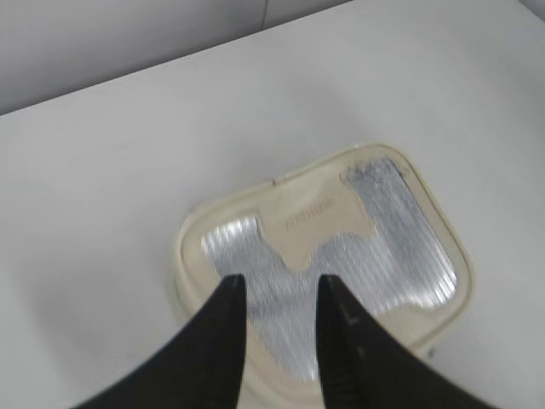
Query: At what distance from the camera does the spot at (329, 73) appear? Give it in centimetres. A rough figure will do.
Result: ~56 centimetres.
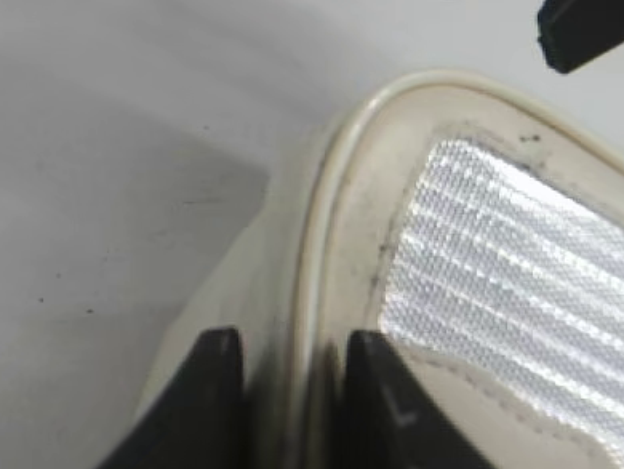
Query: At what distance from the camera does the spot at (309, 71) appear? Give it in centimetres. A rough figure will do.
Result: ~33 centimetres.
